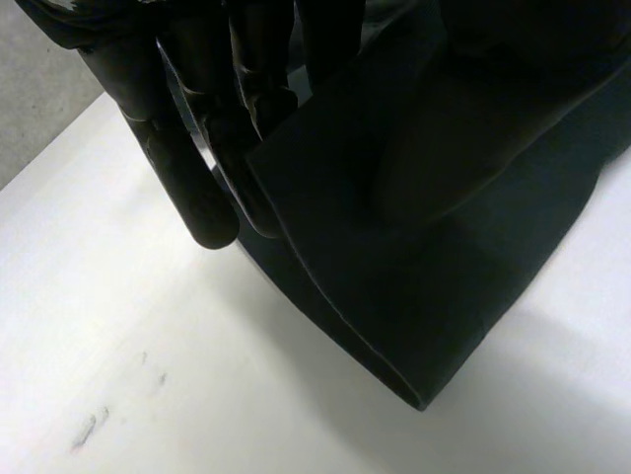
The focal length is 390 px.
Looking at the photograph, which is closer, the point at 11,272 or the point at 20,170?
the point at 11,272

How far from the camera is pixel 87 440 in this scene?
0.673ft

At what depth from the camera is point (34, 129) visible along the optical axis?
23.98 inches

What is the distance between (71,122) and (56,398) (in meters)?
0.55

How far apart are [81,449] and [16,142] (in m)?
0.59

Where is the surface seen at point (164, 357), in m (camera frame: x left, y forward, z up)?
(0.086, 0.217, -0.066)

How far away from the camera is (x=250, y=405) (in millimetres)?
181

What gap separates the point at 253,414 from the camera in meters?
0.18

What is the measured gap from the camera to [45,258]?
0.37m

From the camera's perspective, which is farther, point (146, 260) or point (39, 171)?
point (39, 171)

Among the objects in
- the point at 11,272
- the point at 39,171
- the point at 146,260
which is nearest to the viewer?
the point at 146,260

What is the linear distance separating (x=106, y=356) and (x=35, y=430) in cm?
5.6

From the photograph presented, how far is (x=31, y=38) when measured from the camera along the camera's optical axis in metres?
0.57

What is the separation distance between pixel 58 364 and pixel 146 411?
102 mm

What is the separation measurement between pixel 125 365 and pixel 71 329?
8.2 cm

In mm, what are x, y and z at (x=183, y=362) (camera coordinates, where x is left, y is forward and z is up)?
(72, 209, -66)

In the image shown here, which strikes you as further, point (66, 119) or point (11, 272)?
point (66, 119)

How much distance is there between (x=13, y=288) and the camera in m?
0.36

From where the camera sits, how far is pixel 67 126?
635 millimetres

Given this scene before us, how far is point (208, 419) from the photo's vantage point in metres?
0.18

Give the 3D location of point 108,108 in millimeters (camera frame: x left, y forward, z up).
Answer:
(315, 583, 201)

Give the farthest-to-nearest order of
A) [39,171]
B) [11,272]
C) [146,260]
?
[39,171]
[11,272]
[146,260]

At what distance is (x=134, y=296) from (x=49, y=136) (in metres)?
0.52
